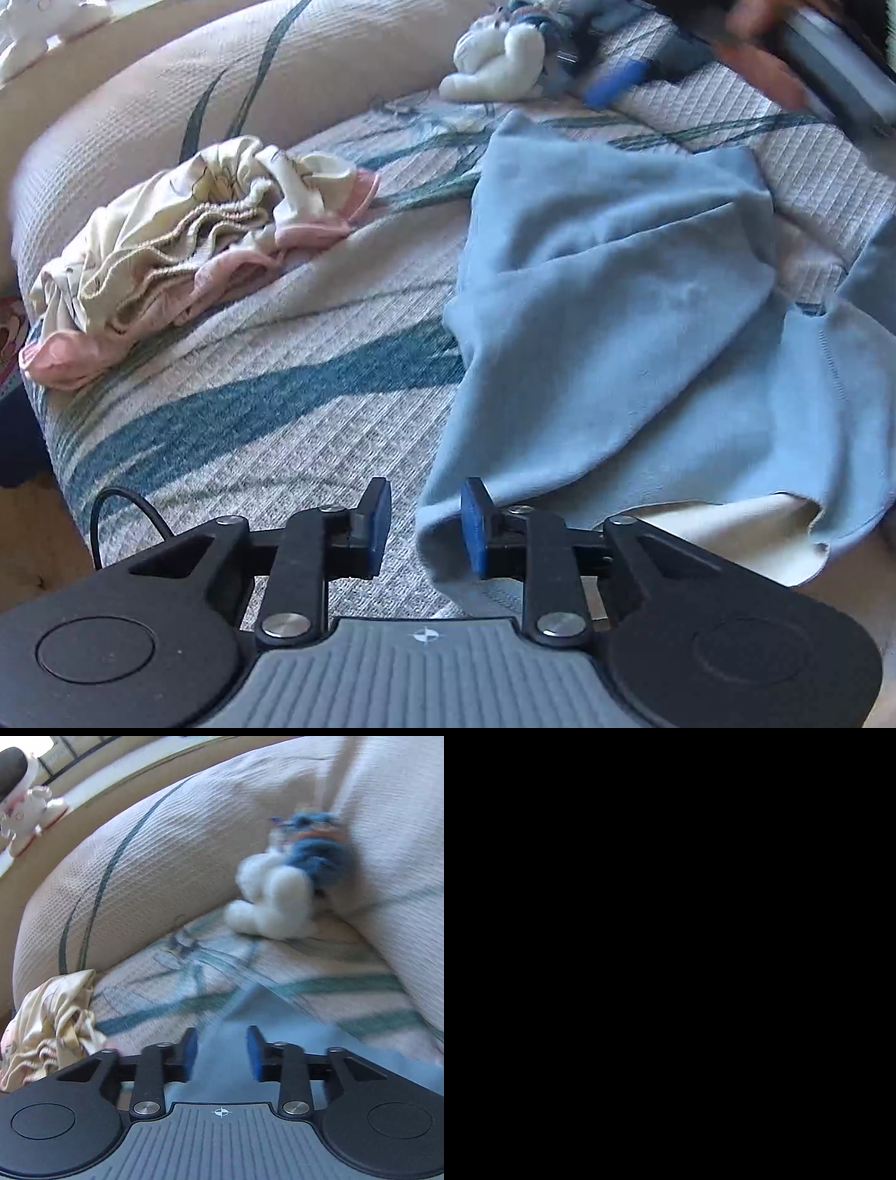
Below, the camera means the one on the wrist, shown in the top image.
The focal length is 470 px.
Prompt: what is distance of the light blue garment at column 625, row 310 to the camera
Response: 10.0in

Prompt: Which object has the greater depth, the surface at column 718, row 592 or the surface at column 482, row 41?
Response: The surface at column 482, row 41

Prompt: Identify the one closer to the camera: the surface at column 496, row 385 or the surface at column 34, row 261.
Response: The surface at column 496, row 385

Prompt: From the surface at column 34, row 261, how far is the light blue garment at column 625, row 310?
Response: 18.7in

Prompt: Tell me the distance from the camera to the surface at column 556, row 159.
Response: 13.0in

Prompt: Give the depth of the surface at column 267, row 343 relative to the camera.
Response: 9.4in

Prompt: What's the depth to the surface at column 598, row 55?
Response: 15.4in

